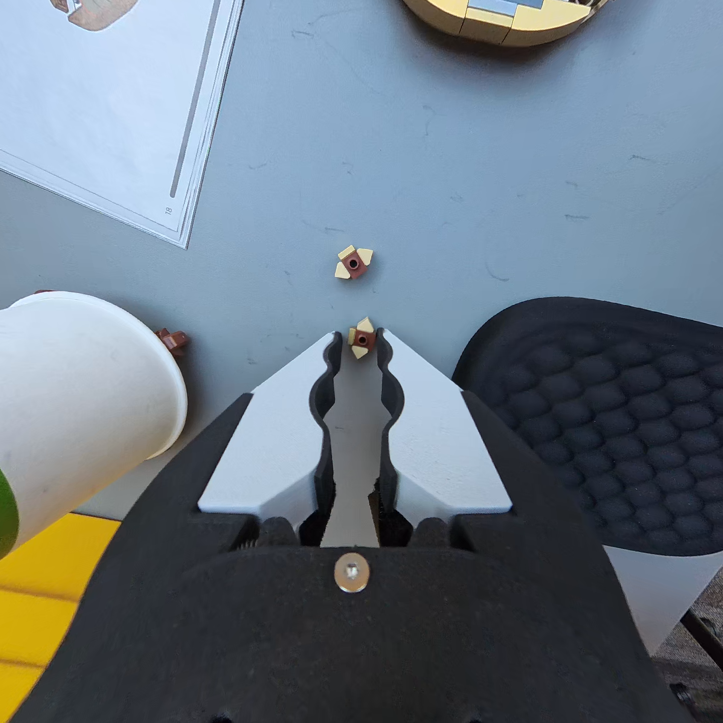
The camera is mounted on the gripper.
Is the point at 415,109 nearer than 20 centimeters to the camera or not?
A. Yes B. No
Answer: A
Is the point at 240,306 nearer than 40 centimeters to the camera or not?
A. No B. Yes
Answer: B
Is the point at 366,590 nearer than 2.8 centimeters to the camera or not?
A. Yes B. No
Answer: B
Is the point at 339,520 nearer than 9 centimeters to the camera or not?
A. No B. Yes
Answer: A
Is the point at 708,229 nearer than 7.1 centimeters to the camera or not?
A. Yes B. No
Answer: B
